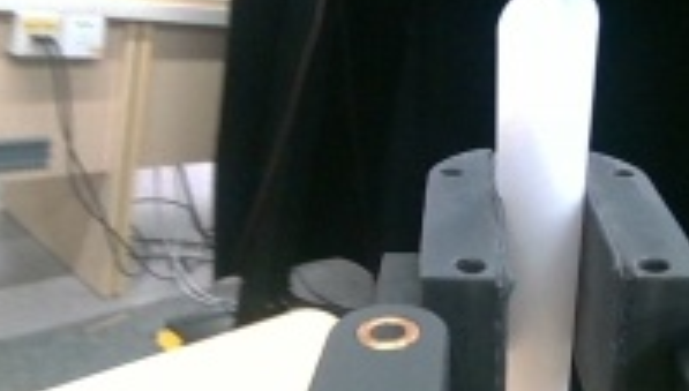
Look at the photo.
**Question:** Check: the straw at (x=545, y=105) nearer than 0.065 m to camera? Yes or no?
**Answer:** no

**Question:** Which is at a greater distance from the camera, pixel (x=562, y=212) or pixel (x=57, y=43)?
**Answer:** pixel (x=57, y=43)

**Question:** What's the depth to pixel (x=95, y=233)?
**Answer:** 1.80 m

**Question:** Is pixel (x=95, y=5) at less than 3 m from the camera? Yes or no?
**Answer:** yes

